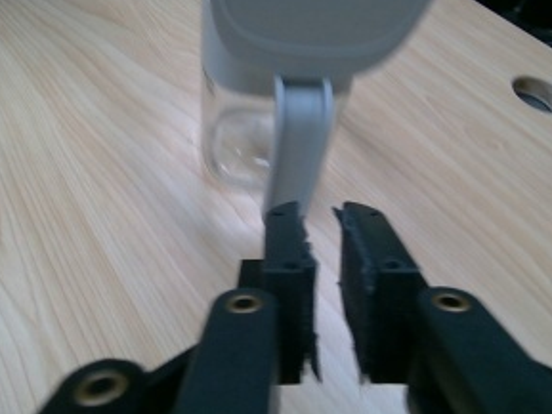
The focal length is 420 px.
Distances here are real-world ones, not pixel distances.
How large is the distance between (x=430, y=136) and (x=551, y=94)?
157mm

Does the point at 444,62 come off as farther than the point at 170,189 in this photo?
Yes

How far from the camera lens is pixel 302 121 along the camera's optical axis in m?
0.166

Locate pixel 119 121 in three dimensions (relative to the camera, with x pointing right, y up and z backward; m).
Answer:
(-0.099, 0.054, -0.264)

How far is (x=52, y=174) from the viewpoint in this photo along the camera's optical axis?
23.3 centimetres

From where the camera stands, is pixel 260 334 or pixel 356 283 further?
pixel 356 283

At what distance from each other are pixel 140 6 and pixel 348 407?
33.5 cm

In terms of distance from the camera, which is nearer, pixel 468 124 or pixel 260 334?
pixel 260 334

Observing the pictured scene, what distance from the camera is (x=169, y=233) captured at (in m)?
0.221

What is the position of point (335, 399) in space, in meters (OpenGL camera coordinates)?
(0.026, -0.085, -0.182)

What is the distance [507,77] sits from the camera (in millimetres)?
363

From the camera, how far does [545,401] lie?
0.157ft

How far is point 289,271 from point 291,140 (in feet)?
0.334

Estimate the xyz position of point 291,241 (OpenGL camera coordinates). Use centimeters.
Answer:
(0.3, -0.7, -8.8)

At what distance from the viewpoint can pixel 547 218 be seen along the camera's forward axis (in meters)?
0.267

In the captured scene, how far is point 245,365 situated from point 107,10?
35.5 centimetres

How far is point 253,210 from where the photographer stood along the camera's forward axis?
238mm

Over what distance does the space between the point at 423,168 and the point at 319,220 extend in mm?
89

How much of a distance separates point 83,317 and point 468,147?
269 mm

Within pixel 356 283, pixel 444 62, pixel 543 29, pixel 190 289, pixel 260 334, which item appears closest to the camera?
pixel 260 334

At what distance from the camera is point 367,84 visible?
325 millimetres

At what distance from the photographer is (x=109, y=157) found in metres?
0.246

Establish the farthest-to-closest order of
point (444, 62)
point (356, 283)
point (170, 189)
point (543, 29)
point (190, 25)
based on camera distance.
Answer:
1. point (543, 29)
2. point (444, 62)
3. point (190, 25)
4. point (170, 189)
5. point (356, 283)
